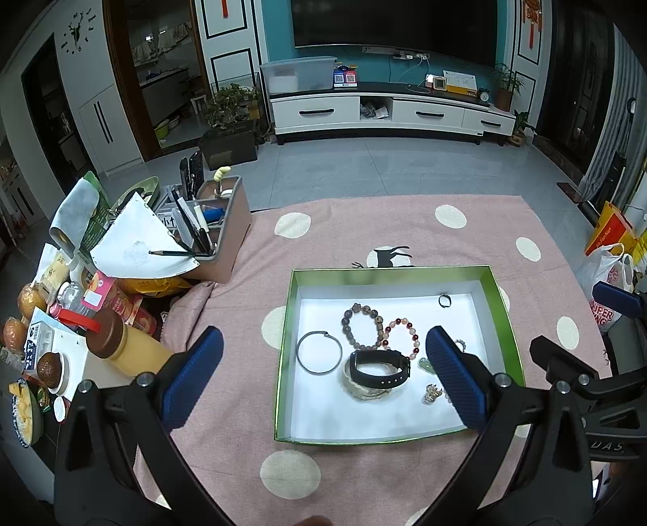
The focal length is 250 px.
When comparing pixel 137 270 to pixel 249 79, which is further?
pixel 249 79

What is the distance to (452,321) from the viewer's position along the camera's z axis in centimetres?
32.1

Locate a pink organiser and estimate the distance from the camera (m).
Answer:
[218,227], 0.370 m

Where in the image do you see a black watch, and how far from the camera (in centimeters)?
[380, 367], 29.1 centimeters

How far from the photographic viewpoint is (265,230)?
1.532 ft

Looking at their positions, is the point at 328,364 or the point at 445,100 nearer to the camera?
the point at 328,364

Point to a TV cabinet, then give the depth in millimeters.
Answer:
(388, 113), 1571 millimeters

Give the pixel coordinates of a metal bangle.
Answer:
(318, 352)

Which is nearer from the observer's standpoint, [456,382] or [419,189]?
[456,382]

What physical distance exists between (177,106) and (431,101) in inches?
121.42

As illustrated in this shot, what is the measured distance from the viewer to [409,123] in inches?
61.80

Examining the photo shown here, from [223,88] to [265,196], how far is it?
1.013 m

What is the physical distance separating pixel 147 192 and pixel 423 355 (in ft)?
1.809

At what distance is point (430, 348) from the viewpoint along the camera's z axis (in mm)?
104

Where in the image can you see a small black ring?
(445, 300)

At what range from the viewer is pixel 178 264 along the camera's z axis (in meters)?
0.323

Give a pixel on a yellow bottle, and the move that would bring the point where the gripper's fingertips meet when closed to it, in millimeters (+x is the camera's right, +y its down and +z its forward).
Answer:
[130, 344], offset (-229, 70, 83)

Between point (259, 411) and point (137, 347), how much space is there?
0.172 m

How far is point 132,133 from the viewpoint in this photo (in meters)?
1.651

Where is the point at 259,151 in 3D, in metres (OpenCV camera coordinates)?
(-0.470, -0.759, 1.656)

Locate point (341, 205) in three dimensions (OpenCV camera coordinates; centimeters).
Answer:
(3.5, -10.2, 49.3)

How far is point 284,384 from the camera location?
23.5 centimetres

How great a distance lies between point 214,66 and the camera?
1.350 m
